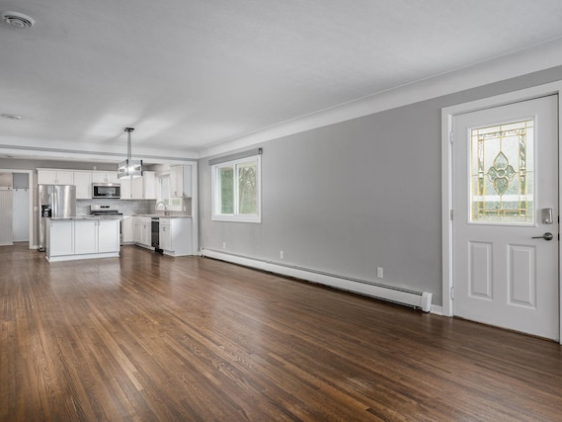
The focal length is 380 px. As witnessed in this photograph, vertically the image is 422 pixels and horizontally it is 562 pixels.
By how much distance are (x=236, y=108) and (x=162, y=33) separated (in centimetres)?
227

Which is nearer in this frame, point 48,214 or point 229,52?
point 229,52

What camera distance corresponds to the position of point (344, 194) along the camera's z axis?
5.03 meters

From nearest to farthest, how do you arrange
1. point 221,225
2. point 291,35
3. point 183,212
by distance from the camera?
point 291,35 < point 221,225 < point 183,212

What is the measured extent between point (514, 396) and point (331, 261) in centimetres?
313

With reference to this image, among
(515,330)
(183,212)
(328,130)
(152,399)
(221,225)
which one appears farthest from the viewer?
(183,212)

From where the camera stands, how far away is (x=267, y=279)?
584 centimetres

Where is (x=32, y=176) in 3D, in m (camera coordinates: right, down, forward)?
(-6.54, -0.91, 9.98)

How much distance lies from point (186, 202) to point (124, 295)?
4.71 metres

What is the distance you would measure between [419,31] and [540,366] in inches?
99.2

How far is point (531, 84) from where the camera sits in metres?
3.22

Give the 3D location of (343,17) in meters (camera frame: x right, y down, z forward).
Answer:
(0.42, -1.31, 2.59)

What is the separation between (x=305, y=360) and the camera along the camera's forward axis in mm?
2735

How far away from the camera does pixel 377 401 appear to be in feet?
7.02

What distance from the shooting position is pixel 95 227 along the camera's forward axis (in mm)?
8179

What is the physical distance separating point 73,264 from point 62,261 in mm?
541

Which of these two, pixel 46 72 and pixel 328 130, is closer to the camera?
pixel 46 72

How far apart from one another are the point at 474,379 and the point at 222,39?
2948mm

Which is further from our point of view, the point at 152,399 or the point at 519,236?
the point at 519,236

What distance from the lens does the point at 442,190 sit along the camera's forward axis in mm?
3884

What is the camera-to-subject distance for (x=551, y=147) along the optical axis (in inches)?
123

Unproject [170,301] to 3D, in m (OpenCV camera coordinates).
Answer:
(-1.29, 1.06, 4.44)

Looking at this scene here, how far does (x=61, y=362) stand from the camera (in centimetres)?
272
